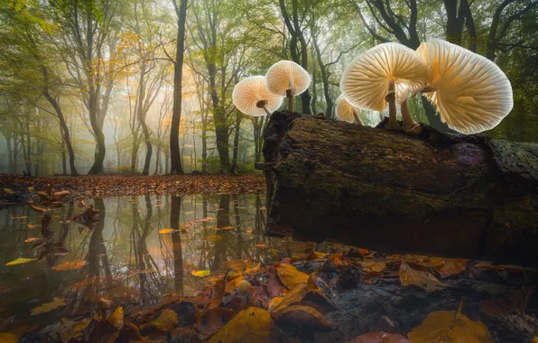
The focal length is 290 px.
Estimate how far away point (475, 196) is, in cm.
22.1
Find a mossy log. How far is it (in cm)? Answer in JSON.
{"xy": [402, 190], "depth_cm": 22.6}
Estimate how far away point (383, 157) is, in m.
0.240
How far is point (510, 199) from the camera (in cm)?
21.6
